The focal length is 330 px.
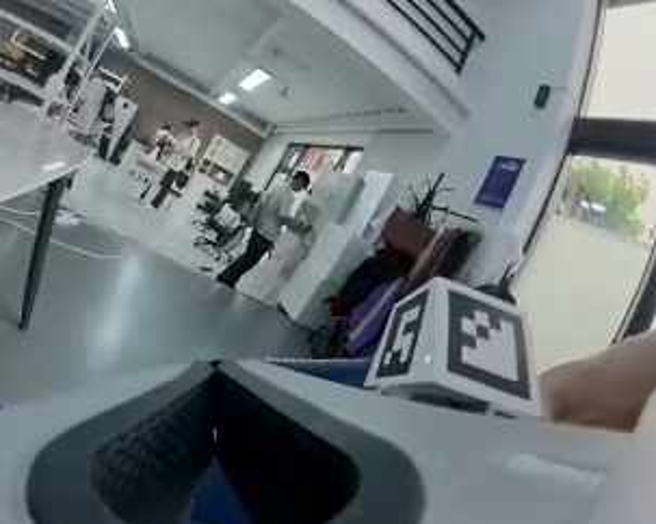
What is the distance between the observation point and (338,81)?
3.90 metres

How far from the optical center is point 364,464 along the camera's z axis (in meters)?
0.08

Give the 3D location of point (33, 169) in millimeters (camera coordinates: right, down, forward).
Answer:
(-449, -132, 355)

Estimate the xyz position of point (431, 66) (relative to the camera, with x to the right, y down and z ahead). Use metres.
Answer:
(1.058, -1.738, 2.782)

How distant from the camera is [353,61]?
275.0 centimetres

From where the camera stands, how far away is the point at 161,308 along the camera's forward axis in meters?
1.85

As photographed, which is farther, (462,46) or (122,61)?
(122,61)

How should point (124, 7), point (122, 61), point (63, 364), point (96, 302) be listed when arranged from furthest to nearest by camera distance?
point (122, 61) > point (124, 7) > point (96, 302) > point (63, 364)

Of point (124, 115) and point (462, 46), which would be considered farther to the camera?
point (124, 115)

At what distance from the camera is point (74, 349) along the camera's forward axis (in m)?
1.03

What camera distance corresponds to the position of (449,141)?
3.26 m

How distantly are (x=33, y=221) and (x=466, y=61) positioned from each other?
441.2cm

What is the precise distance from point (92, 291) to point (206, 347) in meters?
0.73

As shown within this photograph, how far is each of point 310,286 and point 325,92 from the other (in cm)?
293.6

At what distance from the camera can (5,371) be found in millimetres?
703

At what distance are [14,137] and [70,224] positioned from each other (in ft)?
6.08

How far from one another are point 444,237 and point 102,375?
7.570ft

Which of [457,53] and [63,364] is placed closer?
[63,364]

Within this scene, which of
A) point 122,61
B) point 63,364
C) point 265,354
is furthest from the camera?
point 122,61

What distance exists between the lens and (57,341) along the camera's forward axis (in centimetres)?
98.4

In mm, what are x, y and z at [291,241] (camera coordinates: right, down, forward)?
(-397, -223, 3625)

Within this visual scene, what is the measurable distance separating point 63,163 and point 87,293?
1205mm

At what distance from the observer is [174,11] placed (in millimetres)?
3363
